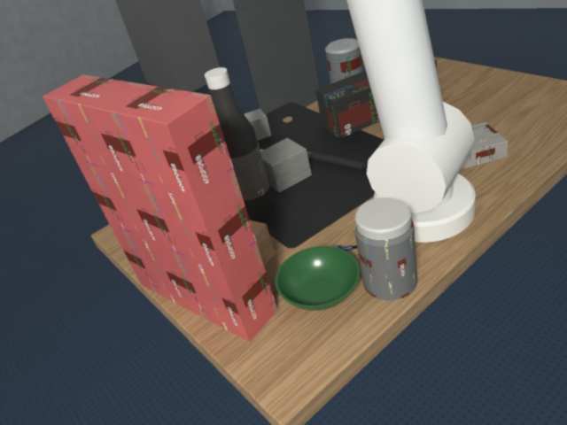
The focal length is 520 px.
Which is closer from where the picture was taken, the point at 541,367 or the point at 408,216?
the point at 408,216

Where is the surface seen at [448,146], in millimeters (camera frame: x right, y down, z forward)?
(201, -80, 630)

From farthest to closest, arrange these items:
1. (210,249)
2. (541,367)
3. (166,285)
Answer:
1. (541,367)
2. (166,285)
3. (210,249)

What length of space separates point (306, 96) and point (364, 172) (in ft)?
4.78

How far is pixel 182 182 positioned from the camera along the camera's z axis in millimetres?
481

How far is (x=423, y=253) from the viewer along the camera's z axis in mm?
670

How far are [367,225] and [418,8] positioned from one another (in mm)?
240

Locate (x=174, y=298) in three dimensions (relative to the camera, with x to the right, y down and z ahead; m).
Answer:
(-0.143, 0.114, 0.682)

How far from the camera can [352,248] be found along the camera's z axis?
0.70 m

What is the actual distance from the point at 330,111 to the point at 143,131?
51.1cm

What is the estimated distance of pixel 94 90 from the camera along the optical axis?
21.20 inches

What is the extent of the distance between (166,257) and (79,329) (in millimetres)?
1498

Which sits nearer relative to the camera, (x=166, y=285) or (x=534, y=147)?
(x=166, y=285)

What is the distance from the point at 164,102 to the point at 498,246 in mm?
1617

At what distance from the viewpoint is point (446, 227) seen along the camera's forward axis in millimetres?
666

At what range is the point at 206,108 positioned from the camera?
469 millimetres

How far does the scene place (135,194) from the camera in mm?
562

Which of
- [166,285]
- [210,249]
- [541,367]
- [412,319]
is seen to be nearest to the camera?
[210,249]

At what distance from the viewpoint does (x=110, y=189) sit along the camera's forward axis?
0.60 meters

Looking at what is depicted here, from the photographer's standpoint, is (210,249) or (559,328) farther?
(559,328)

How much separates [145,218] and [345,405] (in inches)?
42.62

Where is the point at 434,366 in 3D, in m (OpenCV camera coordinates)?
(0.439, 0.446, 1.503)

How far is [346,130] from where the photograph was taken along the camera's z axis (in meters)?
0.94
